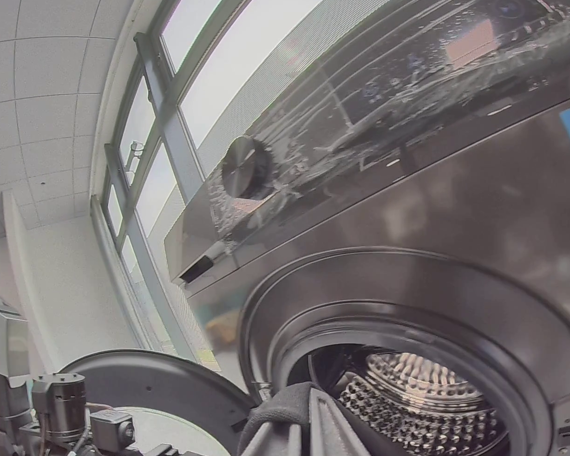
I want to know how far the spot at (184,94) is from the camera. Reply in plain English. Maybe 1466 mm.
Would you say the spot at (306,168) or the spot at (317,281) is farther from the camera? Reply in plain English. The spot at (317,281), I'd say.
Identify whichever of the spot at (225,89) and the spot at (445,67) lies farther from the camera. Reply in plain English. The spot at (225,89) is more distant.
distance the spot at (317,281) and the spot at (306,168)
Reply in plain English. Around 102 mm, point to point.
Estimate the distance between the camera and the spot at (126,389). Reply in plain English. I'd say 264 mm.
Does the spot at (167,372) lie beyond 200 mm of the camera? Yes.
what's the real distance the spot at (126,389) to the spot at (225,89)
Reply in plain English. Looks like 1371 mm.
